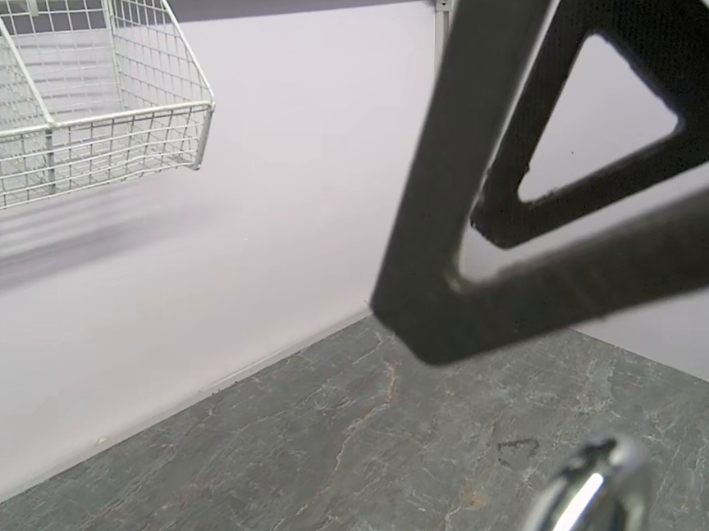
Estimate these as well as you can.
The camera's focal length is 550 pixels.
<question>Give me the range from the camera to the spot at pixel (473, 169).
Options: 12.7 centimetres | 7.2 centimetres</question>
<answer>7.2 centimetres</answer>
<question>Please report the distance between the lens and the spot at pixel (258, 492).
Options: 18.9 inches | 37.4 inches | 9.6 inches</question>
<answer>18.9 inches</answer>
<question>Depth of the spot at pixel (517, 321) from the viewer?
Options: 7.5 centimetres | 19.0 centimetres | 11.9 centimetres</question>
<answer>7.5 centimetres</answer>
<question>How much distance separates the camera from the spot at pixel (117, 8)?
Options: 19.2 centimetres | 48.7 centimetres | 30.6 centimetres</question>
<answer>48.7 centimetres</answer>
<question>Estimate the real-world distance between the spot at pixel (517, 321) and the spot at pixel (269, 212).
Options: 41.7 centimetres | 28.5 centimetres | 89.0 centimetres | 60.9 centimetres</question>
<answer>60.9 centimetres</answer>
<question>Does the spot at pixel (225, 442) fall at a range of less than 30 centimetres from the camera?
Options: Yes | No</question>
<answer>No</answer>
